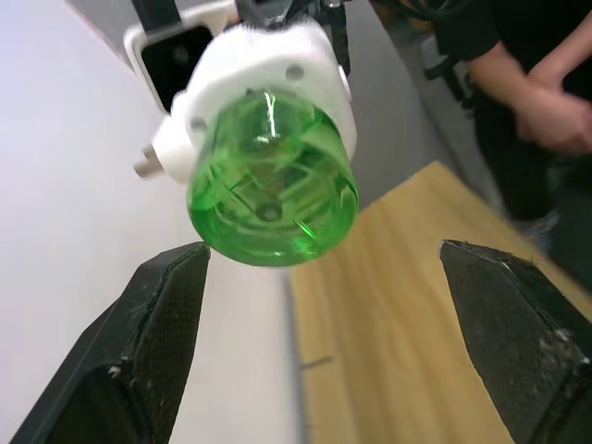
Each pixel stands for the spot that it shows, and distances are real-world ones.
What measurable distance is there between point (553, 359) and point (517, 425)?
18 mm

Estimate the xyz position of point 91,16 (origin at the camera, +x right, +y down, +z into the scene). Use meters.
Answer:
(-0.311, -0.313, 0.555)

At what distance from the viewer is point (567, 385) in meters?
0.058

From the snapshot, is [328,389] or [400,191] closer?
[328,389]

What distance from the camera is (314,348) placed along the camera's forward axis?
0.438 meters

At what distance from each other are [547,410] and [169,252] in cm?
8.8

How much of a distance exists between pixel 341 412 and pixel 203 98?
0.338 meters

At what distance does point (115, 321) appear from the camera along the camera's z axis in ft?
0.210

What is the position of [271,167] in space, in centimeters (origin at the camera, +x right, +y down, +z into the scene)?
(-0.6, -1.3, 9.3)

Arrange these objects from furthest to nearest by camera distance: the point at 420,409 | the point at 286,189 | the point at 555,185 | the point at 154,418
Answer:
the point at 555,185 → the point at 420,409 → the point at 286,189 → the point at 154,418

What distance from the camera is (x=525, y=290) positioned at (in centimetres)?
6.8

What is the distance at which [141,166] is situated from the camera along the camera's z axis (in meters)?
0.140

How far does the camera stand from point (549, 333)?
0.201 feet

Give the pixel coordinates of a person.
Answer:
(541, 88)

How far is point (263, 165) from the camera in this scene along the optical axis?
0.302 ft

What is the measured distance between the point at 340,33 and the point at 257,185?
11.3 cm

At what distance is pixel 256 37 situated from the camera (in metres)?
0.121

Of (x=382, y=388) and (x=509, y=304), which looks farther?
(x=382, y=388)
